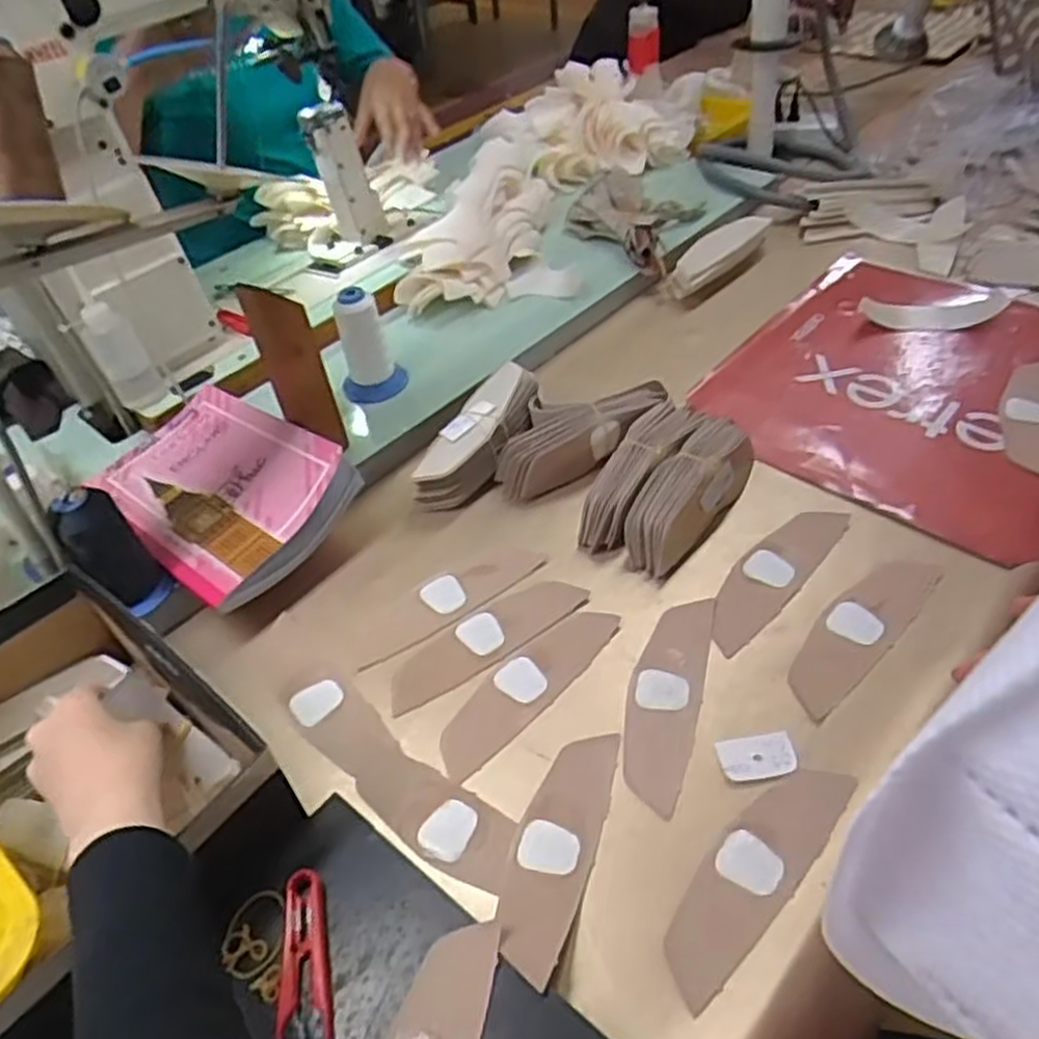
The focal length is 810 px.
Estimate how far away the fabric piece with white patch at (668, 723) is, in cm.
60.1
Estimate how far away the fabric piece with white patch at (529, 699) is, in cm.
61.6
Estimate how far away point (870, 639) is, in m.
0.62
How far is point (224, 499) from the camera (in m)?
0.72
